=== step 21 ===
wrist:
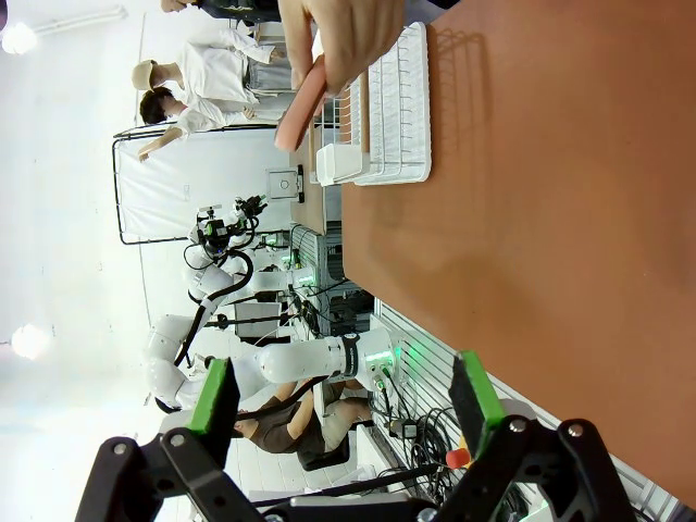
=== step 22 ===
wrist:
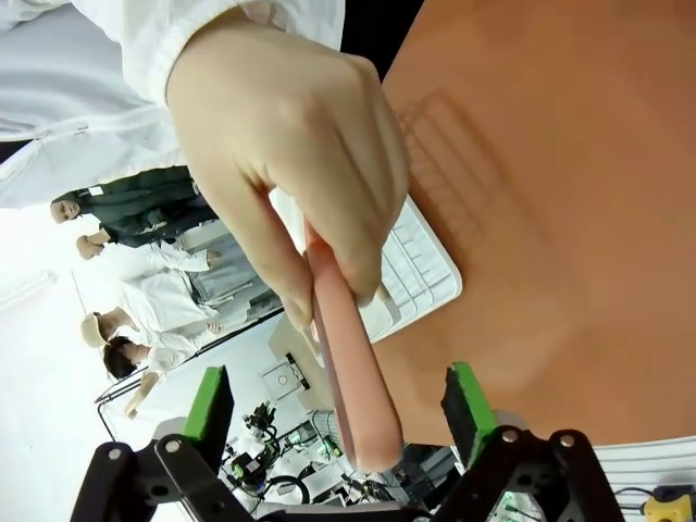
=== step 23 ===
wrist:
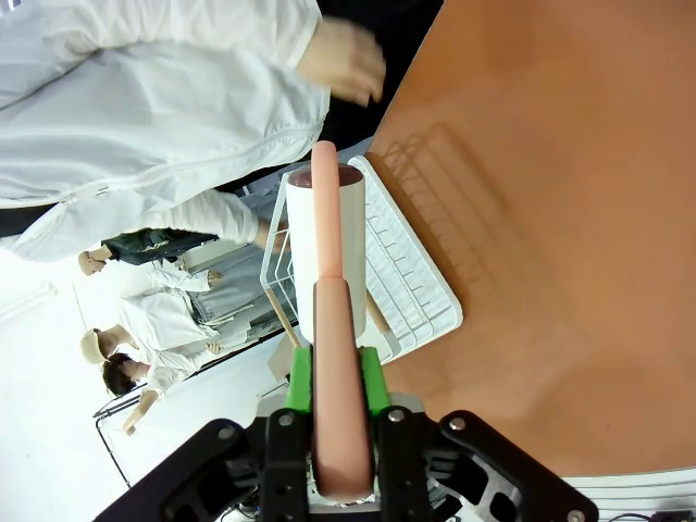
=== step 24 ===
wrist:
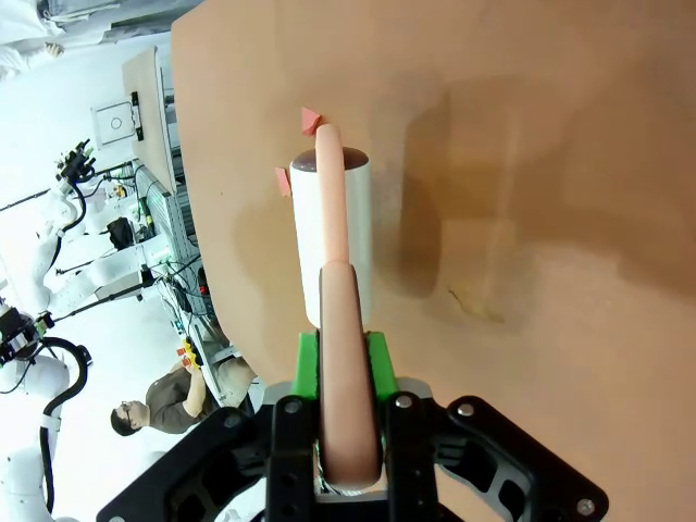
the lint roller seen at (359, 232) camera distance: 0.6 feet
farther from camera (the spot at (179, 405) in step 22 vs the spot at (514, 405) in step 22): the spot at (179, 405) in step 22
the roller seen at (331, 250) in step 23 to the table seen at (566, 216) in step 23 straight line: 1.0 feet
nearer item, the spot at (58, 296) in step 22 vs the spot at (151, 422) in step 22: the spot at (151, 422) in step 22
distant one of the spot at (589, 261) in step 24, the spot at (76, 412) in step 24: the spot at (76, 412) in step 24
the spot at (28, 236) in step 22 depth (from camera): 12.2 feet
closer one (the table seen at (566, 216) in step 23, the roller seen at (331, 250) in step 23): the roller
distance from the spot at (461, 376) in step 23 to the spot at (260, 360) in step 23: 9.9 feet
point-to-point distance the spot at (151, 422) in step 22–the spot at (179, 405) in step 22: 1.0 feet
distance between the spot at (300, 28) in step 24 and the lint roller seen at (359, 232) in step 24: 0.6 feet
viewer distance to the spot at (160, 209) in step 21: 10.9 feet
